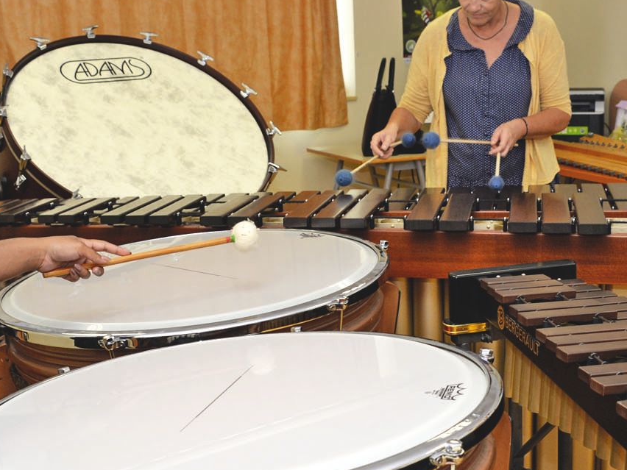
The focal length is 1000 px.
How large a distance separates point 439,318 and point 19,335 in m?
1.09

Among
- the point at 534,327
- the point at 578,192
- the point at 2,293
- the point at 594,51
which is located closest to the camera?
the point at 534,327

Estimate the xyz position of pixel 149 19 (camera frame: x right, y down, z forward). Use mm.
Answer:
(-986, -1294, 6163)

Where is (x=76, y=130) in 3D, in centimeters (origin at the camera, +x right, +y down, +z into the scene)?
(-87, -38, 373)

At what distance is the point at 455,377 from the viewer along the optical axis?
4.96ft

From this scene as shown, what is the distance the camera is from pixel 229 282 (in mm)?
2136

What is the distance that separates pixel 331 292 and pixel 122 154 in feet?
6.35

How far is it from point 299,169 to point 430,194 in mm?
4019

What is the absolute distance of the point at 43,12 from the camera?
5.97 meters

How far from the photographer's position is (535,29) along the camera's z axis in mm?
3604

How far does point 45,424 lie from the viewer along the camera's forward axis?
1.44m

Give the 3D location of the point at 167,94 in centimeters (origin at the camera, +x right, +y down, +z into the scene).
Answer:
(-56, -54, 390)

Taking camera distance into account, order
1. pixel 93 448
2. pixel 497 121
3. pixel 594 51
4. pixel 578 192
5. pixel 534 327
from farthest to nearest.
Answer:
pixel 594 51 > pixel 497 121 > pixel 578 192 > pixel 534 327 > pixel 93 448

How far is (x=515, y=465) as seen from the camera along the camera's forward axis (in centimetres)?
233

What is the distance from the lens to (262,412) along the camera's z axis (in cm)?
142

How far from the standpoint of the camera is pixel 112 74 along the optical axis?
3.88 m

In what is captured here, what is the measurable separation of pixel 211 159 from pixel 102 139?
0.40m

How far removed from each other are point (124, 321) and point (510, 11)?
2.32 m

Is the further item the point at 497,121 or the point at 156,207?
the point at 497,121

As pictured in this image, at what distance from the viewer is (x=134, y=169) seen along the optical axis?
3701mm

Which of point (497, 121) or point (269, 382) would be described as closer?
point (269, 382)

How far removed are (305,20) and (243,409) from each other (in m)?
5.27

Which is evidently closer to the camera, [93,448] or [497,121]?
[93,448]
